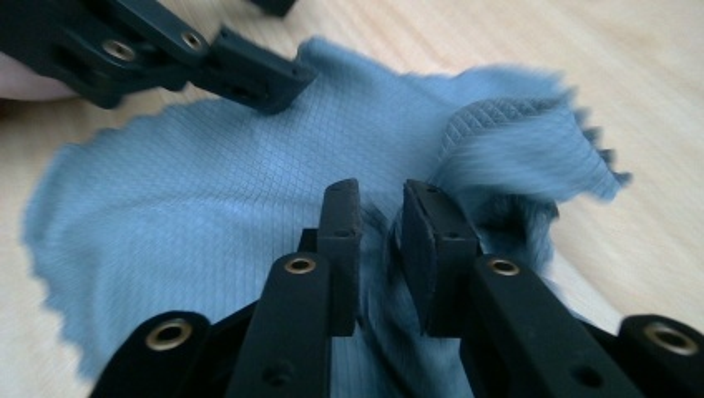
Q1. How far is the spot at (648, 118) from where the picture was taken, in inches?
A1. 6.0 inches

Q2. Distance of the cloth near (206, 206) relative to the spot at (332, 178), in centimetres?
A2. 4.2 centimetres

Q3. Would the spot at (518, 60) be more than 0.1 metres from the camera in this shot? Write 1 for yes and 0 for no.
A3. 1

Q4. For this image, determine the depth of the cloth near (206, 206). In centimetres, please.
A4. 11.4 centimetres

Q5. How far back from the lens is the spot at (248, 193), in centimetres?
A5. 12.0 centimetres

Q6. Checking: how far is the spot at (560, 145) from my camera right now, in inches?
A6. 3.7 inches

